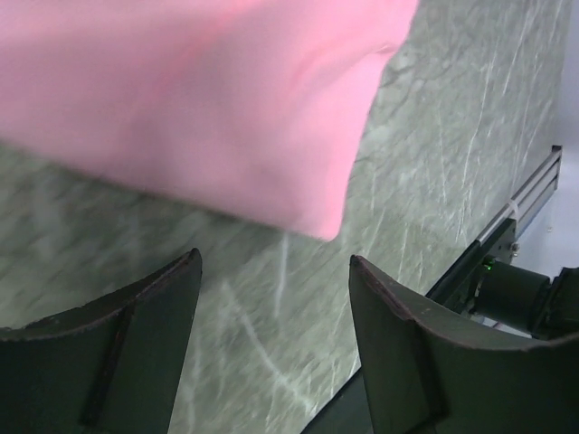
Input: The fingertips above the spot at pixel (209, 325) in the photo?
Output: yes
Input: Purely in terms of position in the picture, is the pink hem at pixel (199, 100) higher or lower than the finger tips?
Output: higher
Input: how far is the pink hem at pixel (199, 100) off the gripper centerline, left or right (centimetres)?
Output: 3.0 centimetres to the left
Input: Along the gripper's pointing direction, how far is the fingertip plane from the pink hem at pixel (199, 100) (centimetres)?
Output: 4.4 centimetres
